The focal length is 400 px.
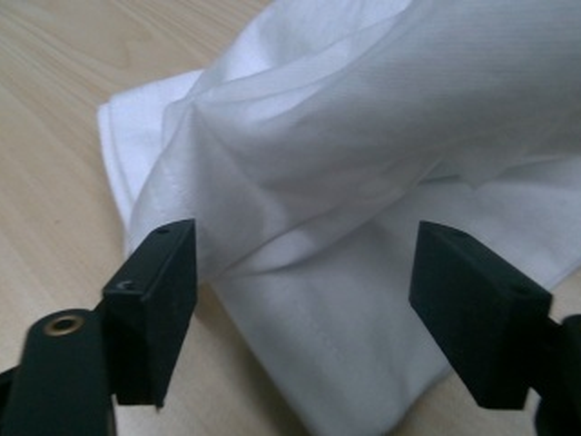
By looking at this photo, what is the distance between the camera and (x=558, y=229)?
0.138 meters

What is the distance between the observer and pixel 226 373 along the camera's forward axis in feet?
0.374

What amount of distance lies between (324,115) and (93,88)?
0.492 ft

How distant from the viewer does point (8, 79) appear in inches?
7.30

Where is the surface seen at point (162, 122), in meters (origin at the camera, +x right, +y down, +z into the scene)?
(-0.047, -0.035, 0.141)

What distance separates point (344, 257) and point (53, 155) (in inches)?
4.98

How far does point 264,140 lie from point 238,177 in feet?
0.077

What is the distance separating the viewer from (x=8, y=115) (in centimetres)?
17.2

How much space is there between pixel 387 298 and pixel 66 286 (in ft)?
0.349

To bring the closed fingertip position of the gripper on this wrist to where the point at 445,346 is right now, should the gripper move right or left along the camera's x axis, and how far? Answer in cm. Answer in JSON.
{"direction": "right", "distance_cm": 3.0}

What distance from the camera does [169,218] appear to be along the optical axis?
94 millimetres

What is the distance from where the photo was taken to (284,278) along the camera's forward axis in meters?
0.129

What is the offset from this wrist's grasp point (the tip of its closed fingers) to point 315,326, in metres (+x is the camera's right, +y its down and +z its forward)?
(0.005, 0.024, 0.008)

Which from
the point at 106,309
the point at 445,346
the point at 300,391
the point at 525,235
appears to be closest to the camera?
the point at 106,309

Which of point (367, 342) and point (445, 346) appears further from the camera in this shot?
point (367, 342)

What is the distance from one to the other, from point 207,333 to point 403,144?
0.260 feet

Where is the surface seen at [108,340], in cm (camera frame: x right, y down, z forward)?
(-3.0, 2.0, 6.3)

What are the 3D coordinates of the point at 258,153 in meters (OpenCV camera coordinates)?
(-0.008, -0.015, 0.094)

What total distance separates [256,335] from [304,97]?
0.074m

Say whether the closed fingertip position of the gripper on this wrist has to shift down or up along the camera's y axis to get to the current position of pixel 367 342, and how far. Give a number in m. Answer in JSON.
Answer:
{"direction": "down", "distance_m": 0.028}

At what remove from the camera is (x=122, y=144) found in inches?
5.60

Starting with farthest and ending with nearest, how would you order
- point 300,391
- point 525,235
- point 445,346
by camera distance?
point 525,235 → point 300,391 → point 445,346

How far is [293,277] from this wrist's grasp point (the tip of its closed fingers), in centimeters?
2.0

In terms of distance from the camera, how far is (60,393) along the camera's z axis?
0.155 feet

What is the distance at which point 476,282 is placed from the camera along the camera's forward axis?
0.073 m

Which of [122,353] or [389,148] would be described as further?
[389,148]

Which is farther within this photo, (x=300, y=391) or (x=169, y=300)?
(x=300, y=391)
